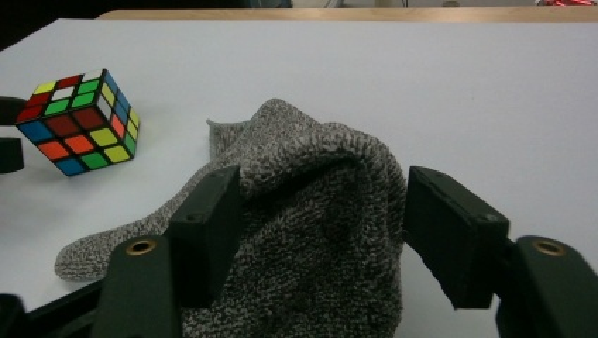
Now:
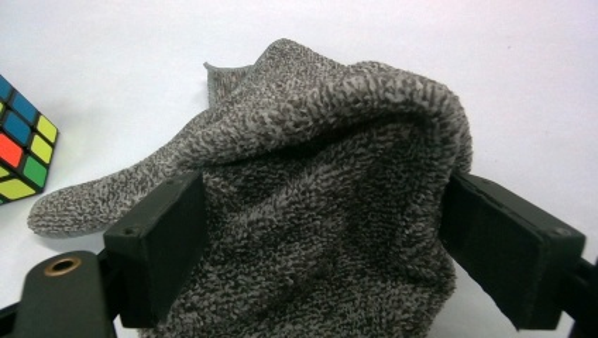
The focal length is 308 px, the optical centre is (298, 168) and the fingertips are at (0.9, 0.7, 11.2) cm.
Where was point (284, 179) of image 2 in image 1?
[265, 222]
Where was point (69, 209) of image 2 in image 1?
[90, 258]
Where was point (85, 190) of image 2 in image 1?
[103, 240]
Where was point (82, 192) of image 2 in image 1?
[101, 241]
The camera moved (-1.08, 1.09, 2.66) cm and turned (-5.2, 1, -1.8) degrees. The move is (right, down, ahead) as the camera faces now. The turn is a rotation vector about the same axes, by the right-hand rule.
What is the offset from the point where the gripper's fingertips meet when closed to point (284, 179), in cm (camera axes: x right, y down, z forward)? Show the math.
In image 1: (265, 222)
Lens distortion: small
With the camera's turn undone = (265, 222) rotated by (5.2, -1, 1.8) degrees = (259, 193)
Shift in x = 259 − 284 = -25 px
Pixels from centre = 259 − 298 = -39 px
Depth = (focal length × move right − pixels from centre × move ahead) ÷ shift = (308 × (-1.08) − (-39) × 2.66) ÷ (-25) = (-332.64 − (-103.74)) ÷ (-25) = -228.9 ÷ (-25) = 9.2 cm
Right of the camera = (x − centre x) × depth ÷ focal length = (284 − 298) × 9.2 ÷ 308 = -0.4 cm
Down from the camera = (y − centre y) × depth ÷ focal length = (179 − 168) × 9.2 ÷ 308 = 0.3 cm
Offset = (right, down, depth) − fingertips = (-0.4, 0.3, 9.2) − (0.9, 0.7, 11.2) = (-1.3, -0.4, -2.0) cm
If I closed now, would that point be between the fingertips? yes
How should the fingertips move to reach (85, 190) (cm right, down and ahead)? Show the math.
In image 1: (103, 240)
Lens distortion: small
With the camera's turn undone = (103, 240) rotated by (5.2, -1, 1.8) degrees = (97, 206)
Shift in y = 206 − 190 = 16 px
Pixels from centre = 206 − 168 = 38 px
Depth = (focal length × move down − pixels from centre × move ahead) ÷ shift = (308 × 1.09 − 38 × 2.66) ÷ 16 = (335.72 − 101.08) ÷ 16 = 234.64 ÷ 16 = 14.7 cm
Right of the camera = (x − centre x) × depth ÷ focal length = (85 − 298) × 14.7 ÷ 308 = -10.2 cm
Down from the camera = (y − centre y) × depth ÷ focal length = (190 − 168) × 14.7 ÷ 308 = 1.0 cm
Offset = (right, down, depth) − fingertips = (-10.2, 1.0, 14.7) − (0.9, 0.7, 11.2) = (-11.1, 0.3, 3.5) cm
If I closed now, would that point be between the fingertips? no
